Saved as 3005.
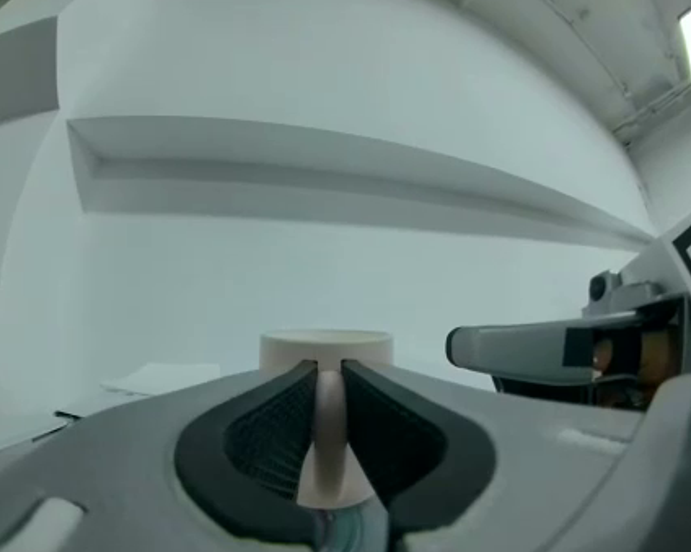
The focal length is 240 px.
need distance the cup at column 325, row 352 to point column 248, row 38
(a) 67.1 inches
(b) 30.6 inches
(b)
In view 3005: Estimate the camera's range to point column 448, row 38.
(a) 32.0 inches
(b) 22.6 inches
(a)
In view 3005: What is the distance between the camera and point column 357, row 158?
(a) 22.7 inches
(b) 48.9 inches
(a)
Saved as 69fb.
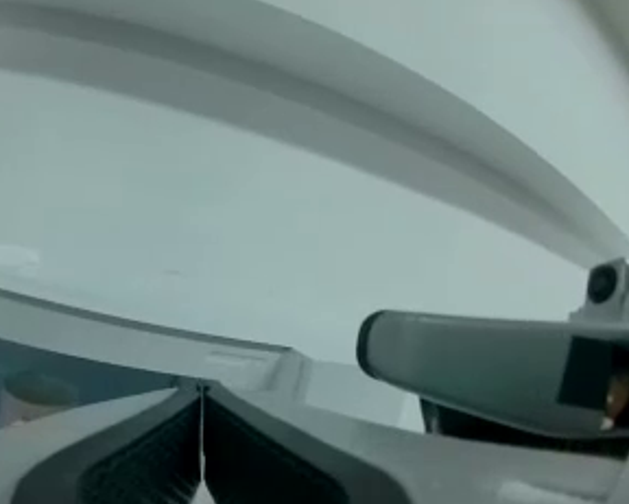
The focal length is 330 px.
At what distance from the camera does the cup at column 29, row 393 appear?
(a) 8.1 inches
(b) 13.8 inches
(a)
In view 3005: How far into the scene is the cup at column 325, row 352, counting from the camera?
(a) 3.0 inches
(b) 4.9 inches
(b)
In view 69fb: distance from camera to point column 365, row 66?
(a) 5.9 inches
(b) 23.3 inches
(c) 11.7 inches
(b)
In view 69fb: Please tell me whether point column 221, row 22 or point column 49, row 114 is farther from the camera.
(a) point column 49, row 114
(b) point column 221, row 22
(b)
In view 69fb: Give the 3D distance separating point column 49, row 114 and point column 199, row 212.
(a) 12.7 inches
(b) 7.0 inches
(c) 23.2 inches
(a)
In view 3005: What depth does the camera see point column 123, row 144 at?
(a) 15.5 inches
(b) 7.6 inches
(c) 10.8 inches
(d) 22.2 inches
(a)
